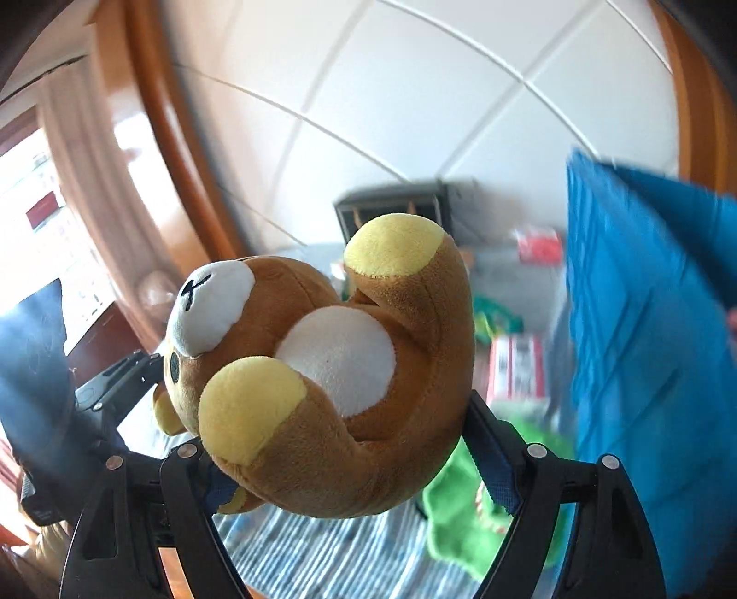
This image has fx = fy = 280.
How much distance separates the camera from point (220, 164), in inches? Its depth is about 33.6 in.
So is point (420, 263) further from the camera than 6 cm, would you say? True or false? True
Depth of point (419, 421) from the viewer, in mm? Estimated at 84 mm.
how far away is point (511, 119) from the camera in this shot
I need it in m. Roughly 0.480 m from the viewpoint.
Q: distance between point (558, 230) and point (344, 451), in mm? 798 mm or so.
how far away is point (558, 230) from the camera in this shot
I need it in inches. That's 23.8 in.
